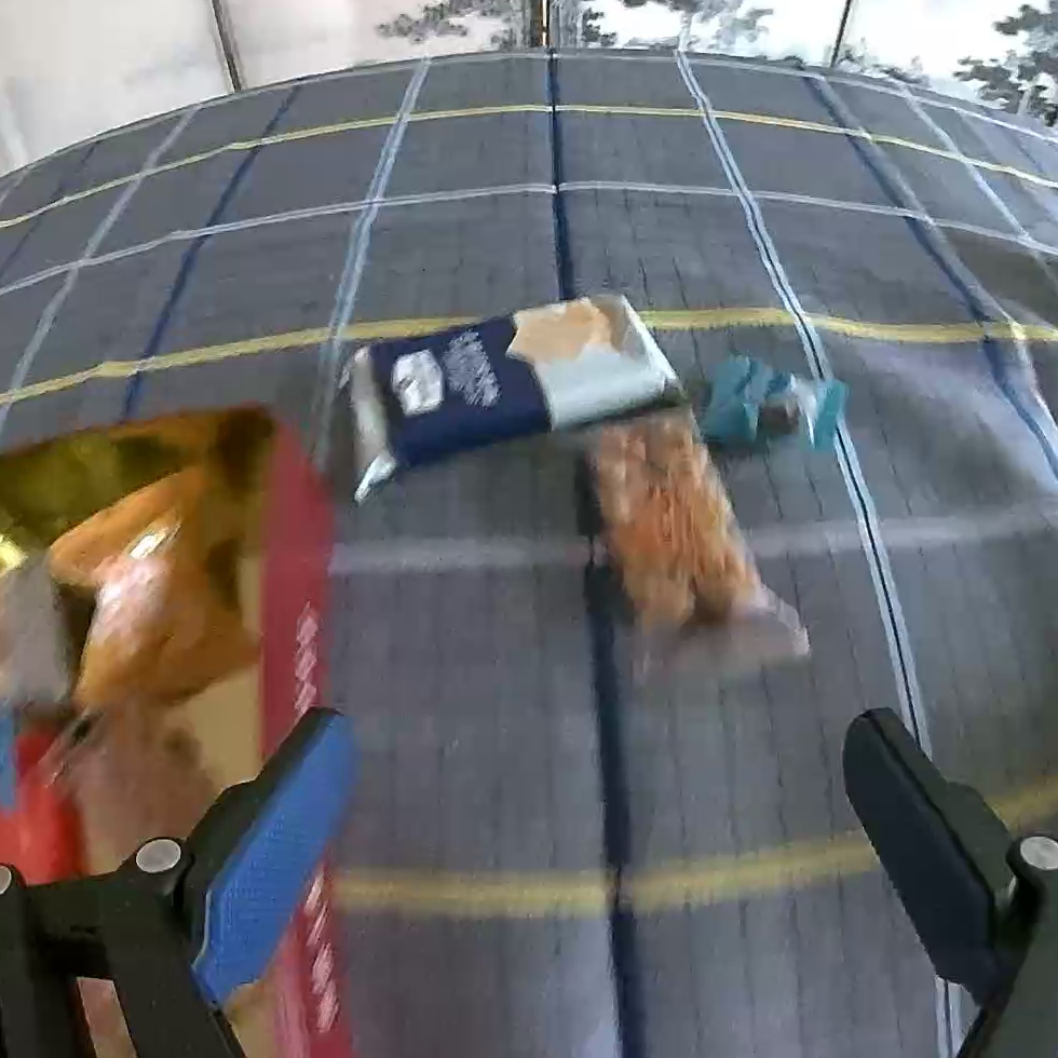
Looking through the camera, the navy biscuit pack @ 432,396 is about 234 mm away.
